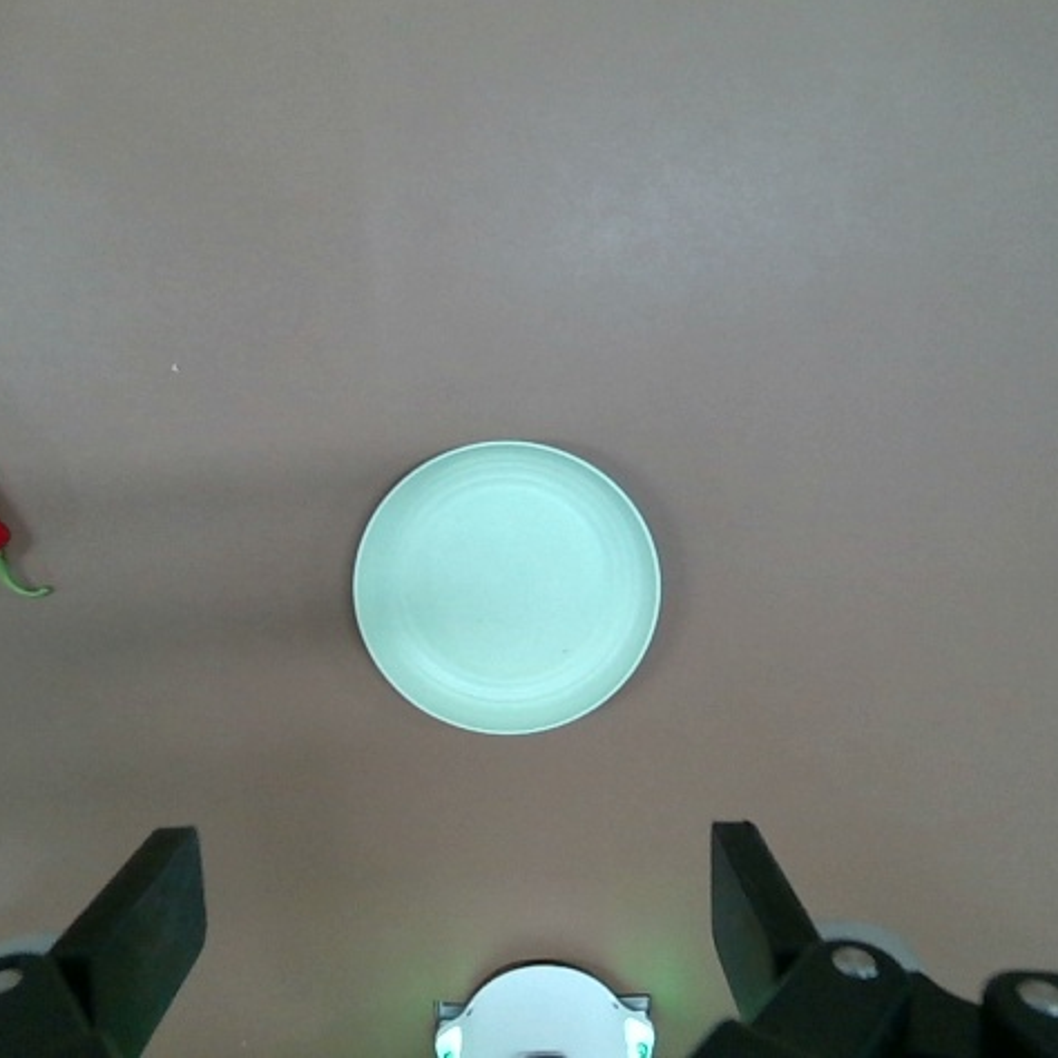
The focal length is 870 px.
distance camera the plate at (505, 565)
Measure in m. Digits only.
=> 0.650
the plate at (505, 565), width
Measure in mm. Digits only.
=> 226
